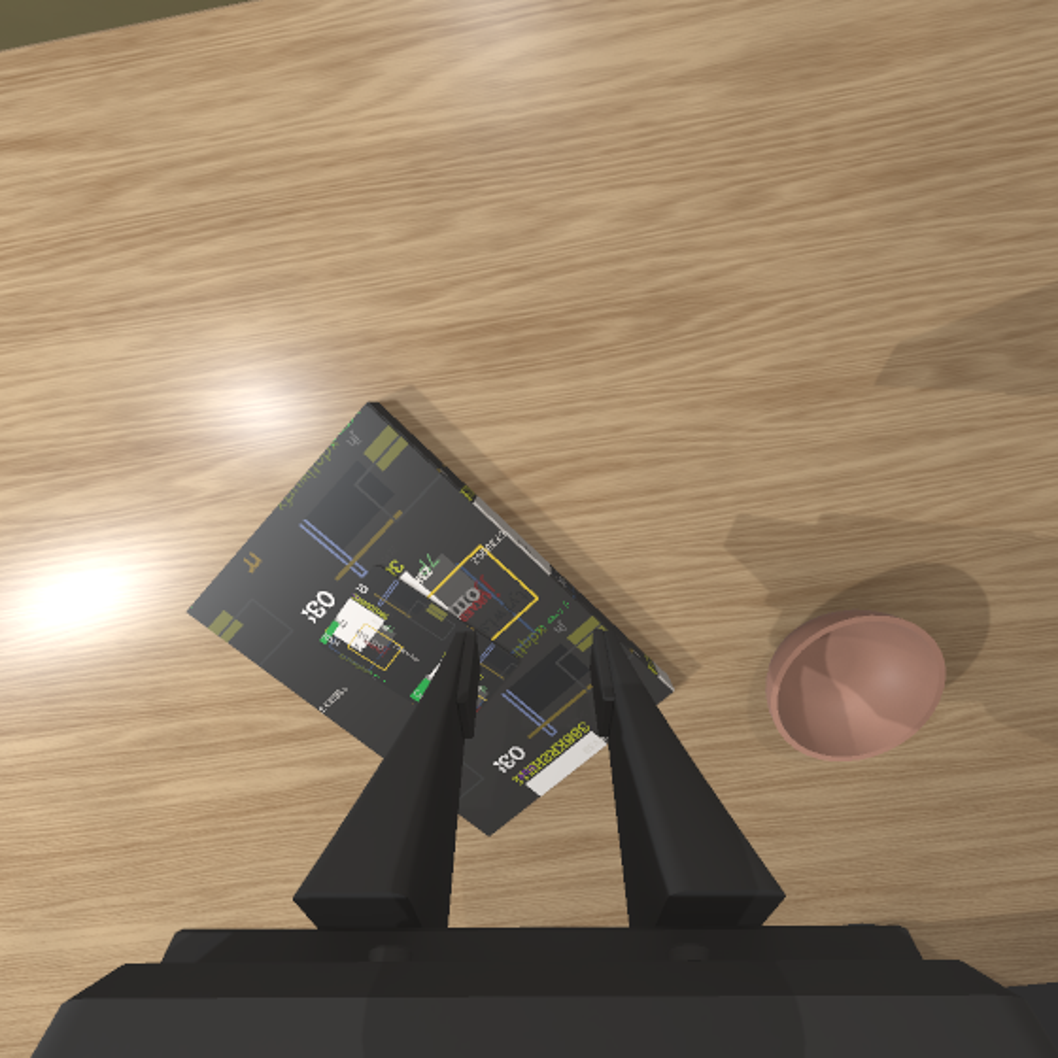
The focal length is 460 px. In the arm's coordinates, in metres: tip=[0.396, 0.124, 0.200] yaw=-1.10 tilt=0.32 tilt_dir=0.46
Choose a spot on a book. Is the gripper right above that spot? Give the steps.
Book: at (452, 565)
Spot straight below the gripper: (531, 516)
Gap right in the picture ≈ -0.037 m
Gap up in the picture ≈ -0.020 m
Picture right, in the arm's axes = (cos(yaw), sin(yaw)) = (cos(-1.10), sin(-1.10)) = (0.454, -0.891)
Picture up, in the arm's axes = (-sin(yaw), cos(yaw)) = (0.891, 0.454)
Move = gap right * picture right + gap up * picture up = -0.037 * (0.454, -0.891) + (-0.020) * (0.891, 0.454) = (-0.035, 0.024) m
Target = tip + move = (0.396, 0.124) + (-0.035, 0.024) = (0.361, 0.148) m
Distance to move = sqrt((-0.035)^2 + 0.024^2) = 0.042 m
Lined up (within 0.02 m)? 0.042 >= 0.02, so no
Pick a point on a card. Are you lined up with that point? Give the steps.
Card: at (407, 637)
Spot straight below the gripper: (531, 516)
Gap right in the picture ≈ -0.062 m
Gap up in the picture ≈ -0.057 m
Picture right, in the arm's axes = (cos(yaw), sin(yaw)) = (cos(-1.10), sin(-1.10)) = (0.454, -0.891)
Picture up, in the arm's axes = (-sin(yaw), cos(yaw)) = (0.891, 0.454)
Move = gap right * picture right + gap up * picture up = -0.062 * (0.454, -0.891) + (-0.057) * (0.891, 0.454) = (-0.079, 0.029) m
Target = tip + move = (0.396, 0.124) + (-0.079, 0.029) = (0.317, 0.153) m
Distance to move = sqrt((-0.079)^2 + 0.029^2) = 0.084 m
Lined up (within 0.02 m)? 0.084 >= 0.02, so no
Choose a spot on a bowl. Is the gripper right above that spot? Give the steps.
Bowl: at (853, 684)
Spot straight below the gripper: (531, 516)
Gap right in the picture ≈ 0.171 m
Gap up in the picture ≈ -0.094 m
Picture right, in the arm's axes = (cos(yaw), sin(yaw)) = (cos(-1.10), sin(-1.10)) = (0.454, -0.891)
Picture up, in the arm's axes = (-sin(yaw), cos(yaw)) = (0.891, 0.454)
Move = gap right * picture right + gap up * picture up = 0.171 * (0.454, -0.891) + (-0.094) * (0.891, 0.454) = (-0.006, -0.195) m
Target = tip + move = (0.396, 0.124) + (-0.006, -0.195) = (0.390, -0.071) m
Distance to move = sqrt((-0.006)^2 + (-0.195)^2) = 0.195 m
Lined up (within 0.02 m)? 0.195 >= 0.02, so no
